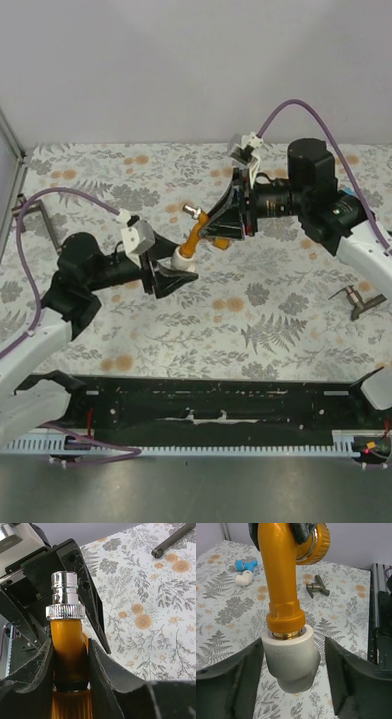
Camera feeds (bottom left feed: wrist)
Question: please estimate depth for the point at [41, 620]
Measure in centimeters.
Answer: From the viewpoint of this photo, the point at [41, 620] is 25.1 centimeters away.

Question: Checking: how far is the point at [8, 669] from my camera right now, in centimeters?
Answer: Seen from the camera, the point at [8, 669] lies at a depth of 54.4 centimeters.

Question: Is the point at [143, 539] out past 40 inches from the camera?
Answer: no

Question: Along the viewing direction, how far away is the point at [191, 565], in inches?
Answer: From where the picture was taken, the point at [191, 565] is about 21.1 inches away.

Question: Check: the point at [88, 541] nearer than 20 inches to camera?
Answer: no

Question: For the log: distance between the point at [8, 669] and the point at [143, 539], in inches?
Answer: The segment joining the point at [8, 669] and the point at [143, 539] has a length of 21.8 inches.

